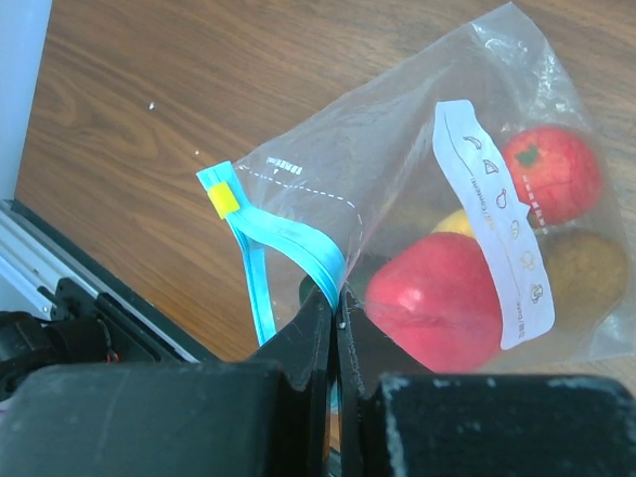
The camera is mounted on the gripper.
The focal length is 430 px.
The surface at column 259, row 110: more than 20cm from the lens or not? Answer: yes
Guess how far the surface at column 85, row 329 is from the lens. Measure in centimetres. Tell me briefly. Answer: Depth: 51.7cm.
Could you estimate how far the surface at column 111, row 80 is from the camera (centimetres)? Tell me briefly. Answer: 52.3cm, roughly.
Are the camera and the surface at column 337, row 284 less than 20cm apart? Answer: yes
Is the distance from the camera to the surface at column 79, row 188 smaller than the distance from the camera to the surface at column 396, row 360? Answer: no
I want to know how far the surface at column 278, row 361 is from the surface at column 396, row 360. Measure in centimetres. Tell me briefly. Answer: Close to 2.2cm.
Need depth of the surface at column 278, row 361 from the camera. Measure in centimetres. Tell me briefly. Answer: Roughly 8.1cm from the viewpoint.
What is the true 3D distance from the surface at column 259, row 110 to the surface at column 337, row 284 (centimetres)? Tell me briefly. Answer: Looks like 33.7cm.
